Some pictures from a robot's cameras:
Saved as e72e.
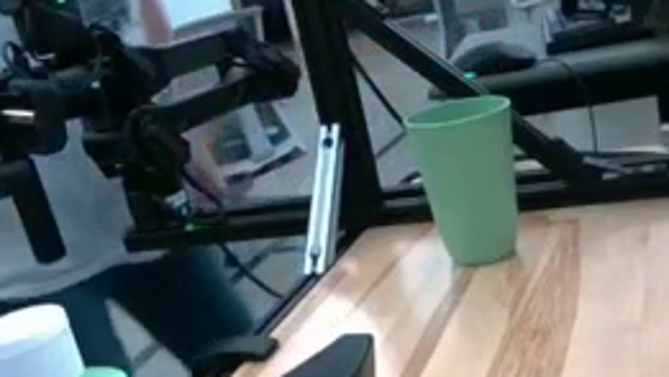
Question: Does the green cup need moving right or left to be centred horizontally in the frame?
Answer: Left.

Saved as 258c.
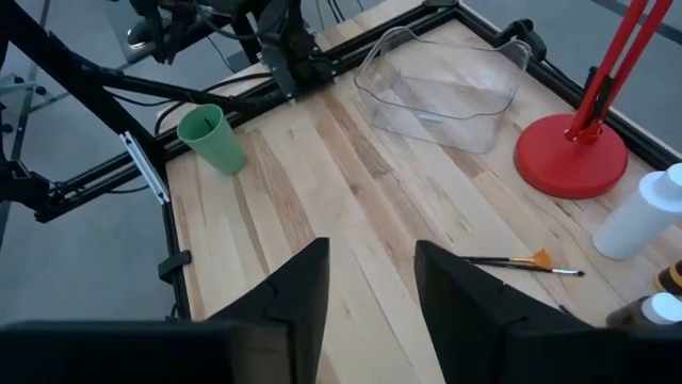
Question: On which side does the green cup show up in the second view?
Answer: Left.

